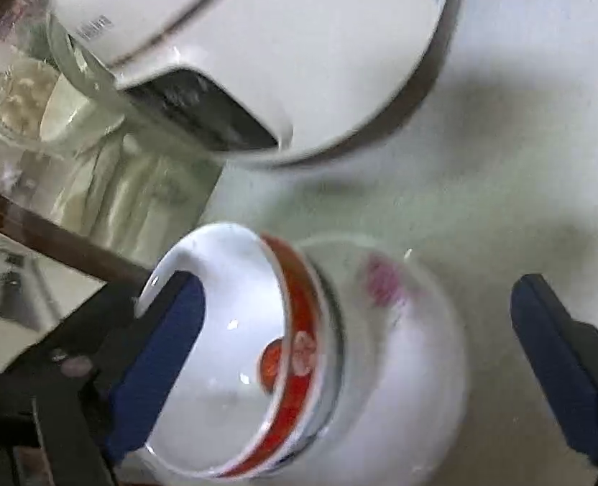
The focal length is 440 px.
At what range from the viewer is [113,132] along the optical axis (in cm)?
47.5

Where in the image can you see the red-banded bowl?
(238, 358)

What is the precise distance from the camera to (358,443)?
0.649 ft

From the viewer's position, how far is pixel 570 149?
191mm

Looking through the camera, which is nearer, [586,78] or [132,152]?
[586,78]

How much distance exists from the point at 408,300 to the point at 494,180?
0.079 m

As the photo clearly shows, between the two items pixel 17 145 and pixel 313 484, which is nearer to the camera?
pixel 313 484

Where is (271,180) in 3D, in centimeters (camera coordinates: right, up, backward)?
(-2.1, 4.7, -33.8)

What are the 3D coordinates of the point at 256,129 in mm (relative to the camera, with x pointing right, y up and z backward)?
(-23, 59, -229)

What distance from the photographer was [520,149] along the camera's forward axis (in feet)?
0.693

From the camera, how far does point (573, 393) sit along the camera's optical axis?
0.075 m

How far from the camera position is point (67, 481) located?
0.181ft

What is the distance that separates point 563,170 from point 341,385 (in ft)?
0.484

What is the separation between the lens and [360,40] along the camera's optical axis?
0.206 meters

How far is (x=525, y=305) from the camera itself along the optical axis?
10.3cm

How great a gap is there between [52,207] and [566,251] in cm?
47.6

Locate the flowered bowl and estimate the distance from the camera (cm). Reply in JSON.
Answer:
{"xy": [396, 358], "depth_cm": 19.7}

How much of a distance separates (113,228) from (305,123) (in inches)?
14.00

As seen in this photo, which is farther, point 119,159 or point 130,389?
point 119,159
